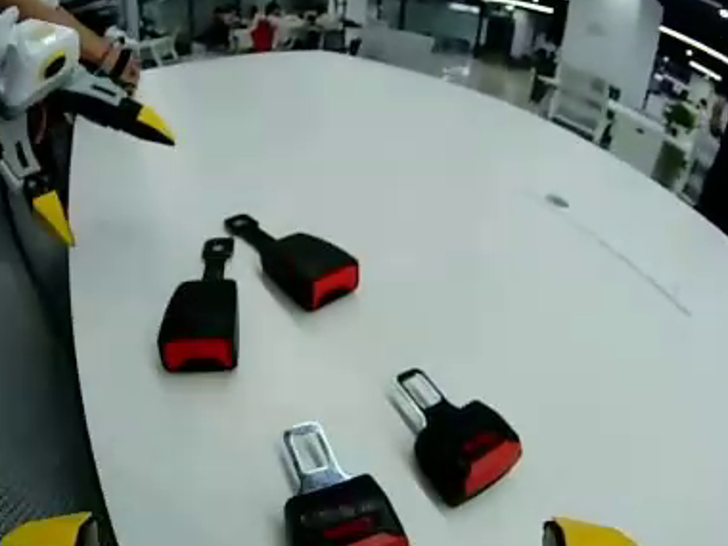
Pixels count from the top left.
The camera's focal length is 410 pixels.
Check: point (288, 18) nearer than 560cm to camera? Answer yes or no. yes
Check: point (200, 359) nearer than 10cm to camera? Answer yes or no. no
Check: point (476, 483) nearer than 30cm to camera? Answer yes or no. yes
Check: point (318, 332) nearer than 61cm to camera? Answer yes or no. yes
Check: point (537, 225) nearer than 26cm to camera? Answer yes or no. no
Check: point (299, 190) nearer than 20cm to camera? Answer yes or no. no
